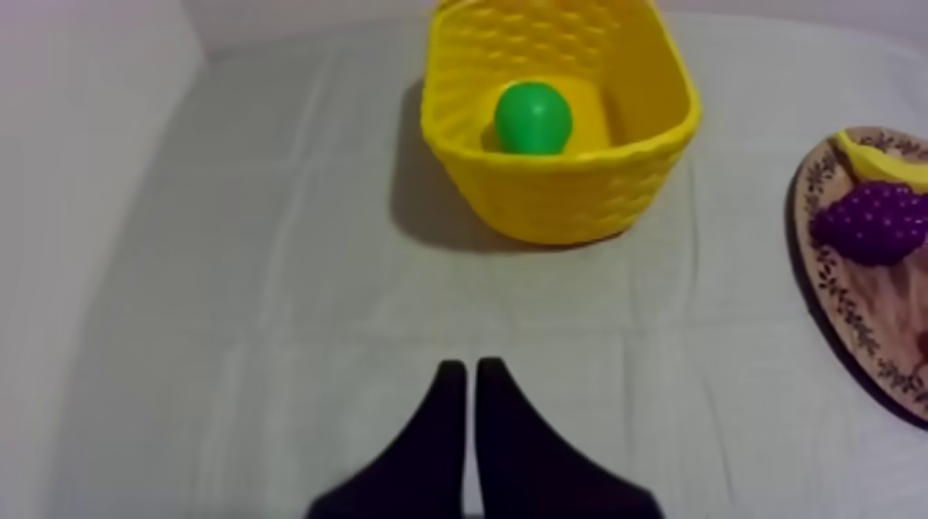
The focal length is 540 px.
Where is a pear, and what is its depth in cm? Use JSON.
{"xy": [535, 116], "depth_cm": 40.7}
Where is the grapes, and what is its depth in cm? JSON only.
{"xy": [873, 221], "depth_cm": 33.5}
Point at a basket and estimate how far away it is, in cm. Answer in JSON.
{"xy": [566, 193], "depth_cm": 33.9}
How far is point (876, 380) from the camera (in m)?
0.30
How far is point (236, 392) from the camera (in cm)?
37.6
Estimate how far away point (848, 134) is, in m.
0.42
